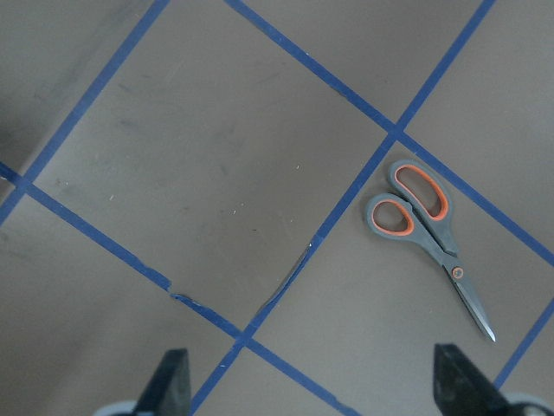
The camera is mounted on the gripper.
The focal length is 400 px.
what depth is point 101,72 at 34.7cm
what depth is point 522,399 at 40.2cm
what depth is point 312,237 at 37.3cm
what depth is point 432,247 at 37.4cm
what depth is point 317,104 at 36.6cm
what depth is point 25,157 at 34.5cm
